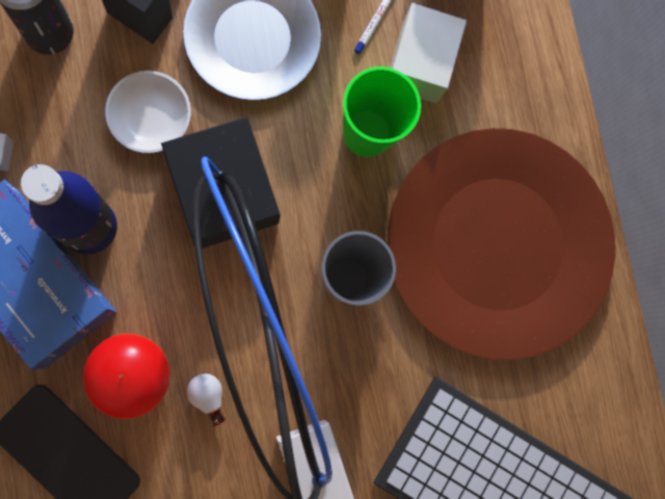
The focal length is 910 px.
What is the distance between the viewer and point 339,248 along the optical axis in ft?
3.012

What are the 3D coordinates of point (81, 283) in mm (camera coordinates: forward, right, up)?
(891, -246, -33)

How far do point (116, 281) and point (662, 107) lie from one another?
0.729 metres

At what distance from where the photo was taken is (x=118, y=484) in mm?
924

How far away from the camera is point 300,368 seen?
965mm

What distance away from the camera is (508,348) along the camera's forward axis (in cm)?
97.2

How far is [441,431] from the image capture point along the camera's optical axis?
95.3 cm

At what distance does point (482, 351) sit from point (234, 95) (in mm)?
384

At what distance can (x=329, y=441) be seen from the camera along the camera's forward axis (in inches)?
35.64

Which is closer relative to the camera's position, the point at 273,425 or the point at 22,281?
the point at 22,281

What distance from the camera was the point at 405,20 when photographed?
98.7 centimetres

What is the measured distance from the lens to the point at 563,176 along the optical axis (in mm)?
1005

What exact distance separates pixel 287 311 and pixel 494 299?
226 mm

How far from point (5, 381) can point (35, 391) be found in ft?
0.115

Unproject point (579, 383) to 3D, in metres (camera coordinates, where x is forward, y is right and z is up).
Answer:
(0.992, 0.270, -0.146)

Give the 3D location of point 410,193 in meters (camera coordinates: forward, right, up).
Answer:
(0.984, 0.085, 0.060)

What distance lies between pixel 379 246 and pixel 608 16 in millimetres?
620

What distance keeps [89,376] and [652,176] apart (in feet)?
2.620

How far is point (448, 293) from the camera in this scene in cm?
98.4
